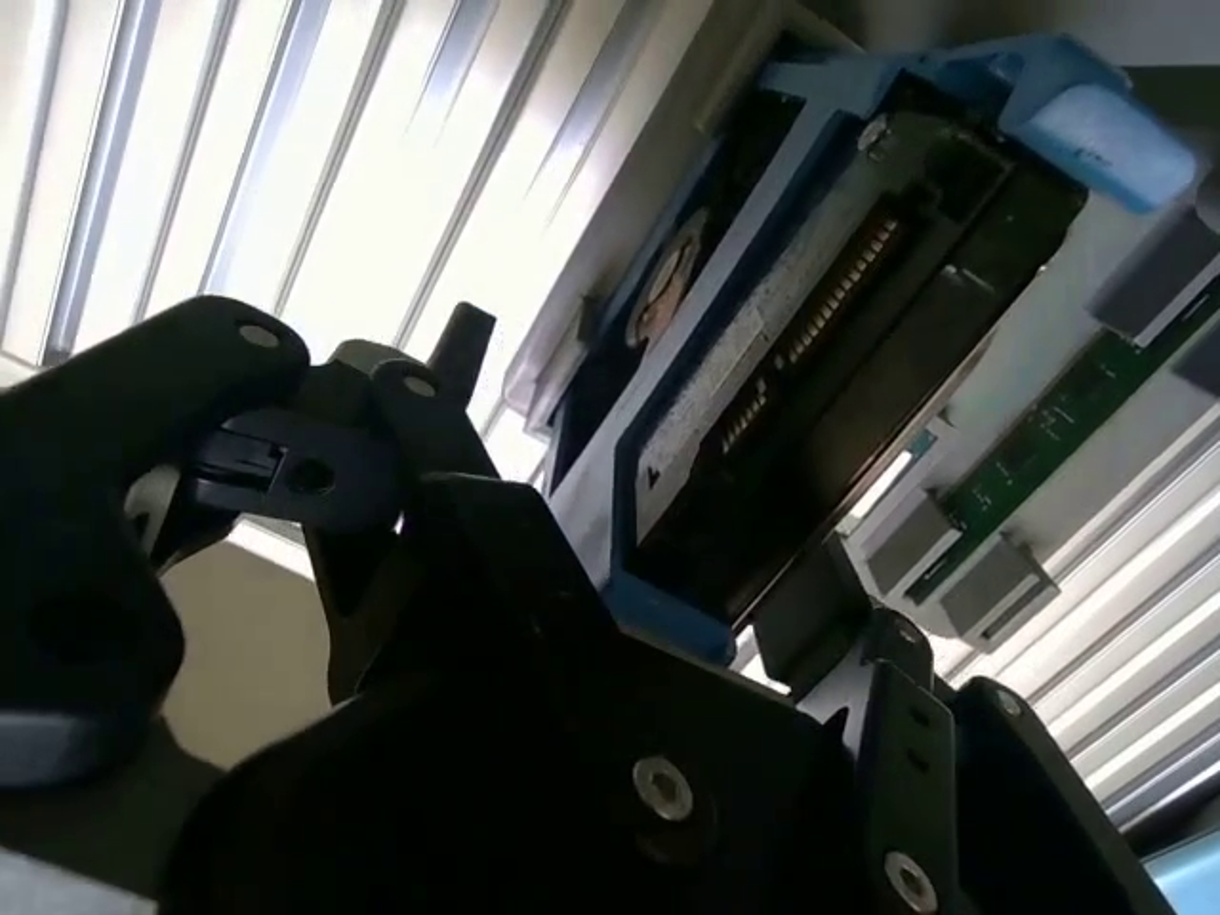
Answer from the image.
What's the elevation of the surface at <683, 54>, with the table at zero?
around 0.0 inches
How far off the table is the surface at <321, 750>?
around 7.6 inches
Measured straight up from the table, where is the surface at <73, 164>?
around 0.0 inches
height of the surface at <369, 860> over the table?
around 7.9 inches
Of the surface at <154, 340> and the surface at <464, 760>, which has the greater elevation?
the surface at <464, 760>
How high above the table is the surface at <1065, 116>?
around 6.3 inches
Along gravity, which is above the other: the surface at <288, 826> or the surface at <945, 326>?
the surface at <288, 826>
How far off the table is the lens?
around 9.3 inches
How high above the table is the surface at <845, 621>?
around 5.6 inches
